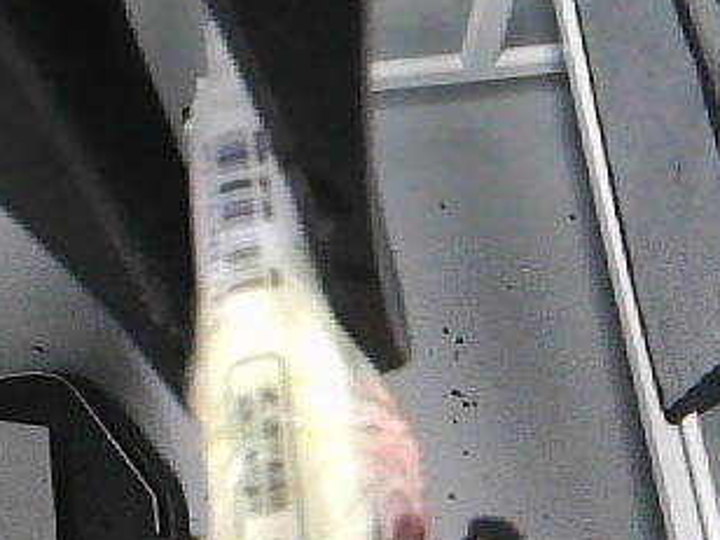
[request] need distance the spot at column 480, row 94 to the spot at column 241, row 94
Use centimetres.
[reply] Close to 113.2 centimetres.
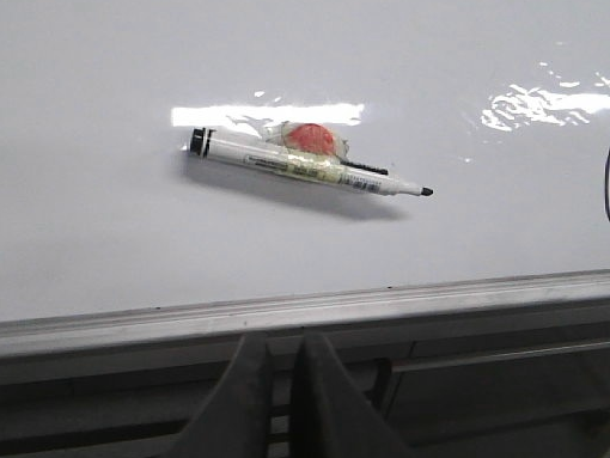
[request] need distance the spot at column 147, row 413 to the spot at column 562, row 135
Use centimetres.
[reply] Close to 33.2 centimetres.
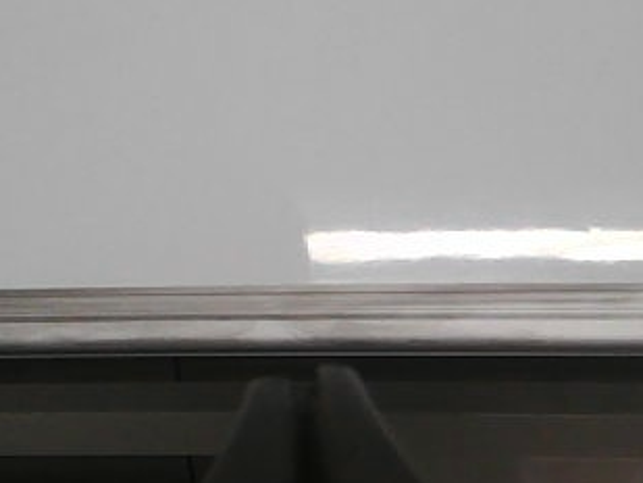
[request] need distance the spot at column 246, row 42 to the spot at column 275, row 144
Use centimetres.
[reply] Close to 3.4 centimetres.
